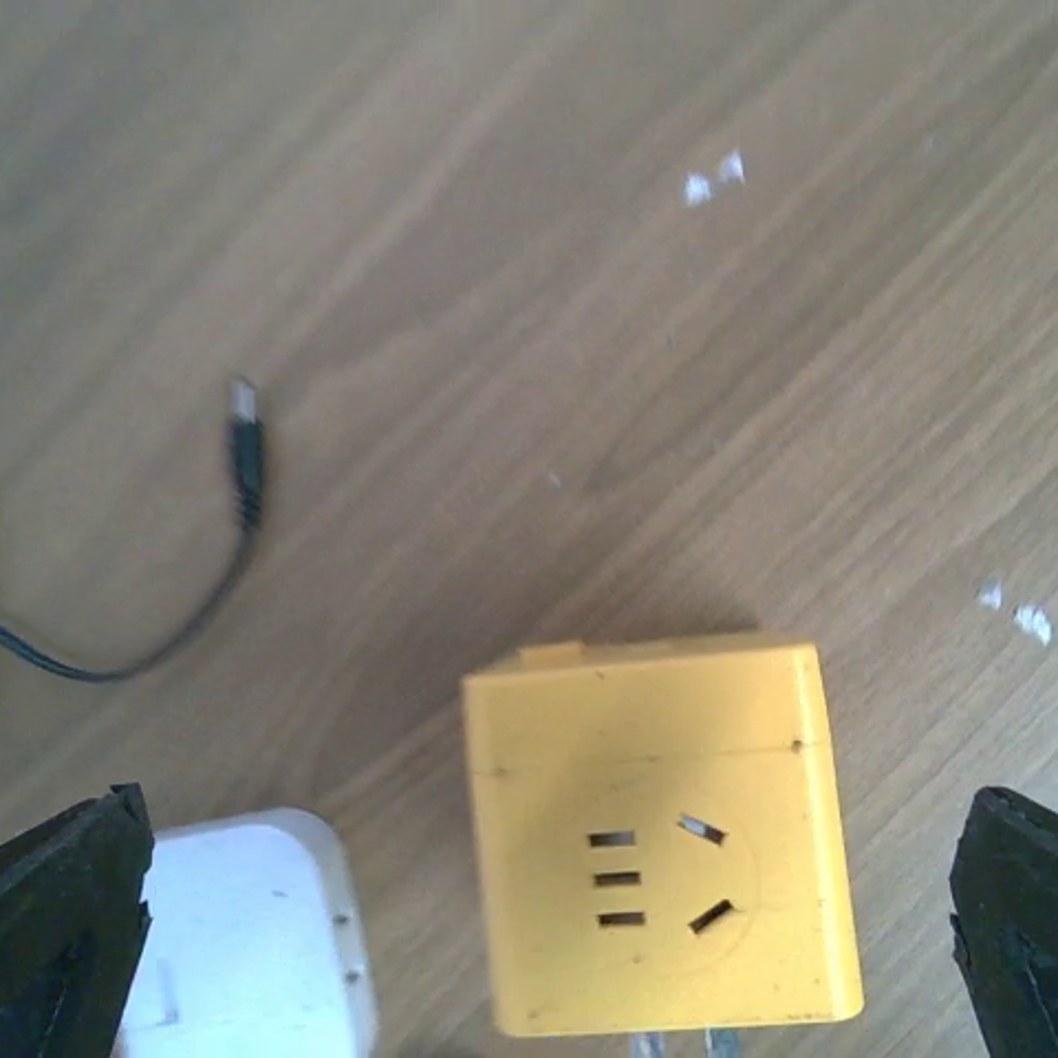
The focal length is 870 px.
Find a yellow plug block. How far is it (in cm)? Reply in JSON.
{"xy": [660, 832], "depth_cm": 13.7}
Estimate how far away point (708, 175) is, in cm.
20.3
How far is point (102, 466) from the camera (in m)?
0.217
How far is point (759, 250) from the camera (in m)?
0.200
